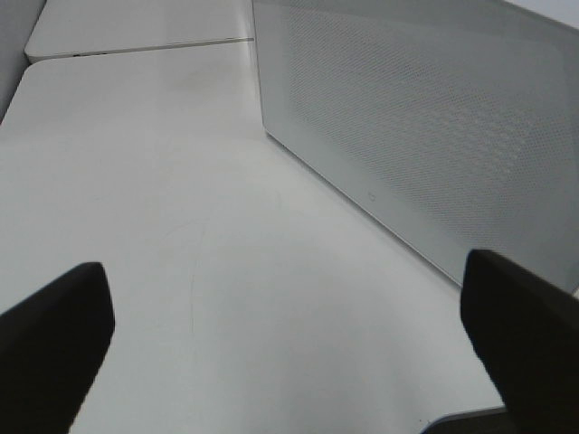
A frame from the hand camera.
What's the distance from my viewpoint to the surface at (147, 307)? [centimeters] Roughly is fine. It's roughly 41 cm from the lens.
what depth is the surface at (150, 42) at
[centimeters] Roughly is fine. Looks like 71 cm.
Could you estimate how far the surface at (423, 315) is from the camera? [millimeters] Its depth is about 394 mm.
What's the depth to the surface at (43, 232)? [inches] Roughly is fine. 19 in from the camera.
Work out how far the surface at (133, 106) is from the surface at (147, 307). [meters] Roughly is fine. Estimated: 0.31 m.
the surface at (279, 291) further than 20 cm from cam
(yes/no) yes
